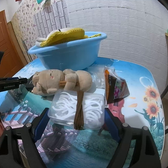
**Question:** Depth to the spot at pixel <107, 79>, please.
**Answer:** Around 13.2 cm

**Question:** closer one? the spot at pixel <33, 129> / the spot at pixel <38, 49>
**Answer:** The spot at pixel <33, 129>

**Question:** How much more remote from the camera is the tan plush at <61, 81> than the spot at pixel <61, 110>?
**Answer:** Around 2.9 cm

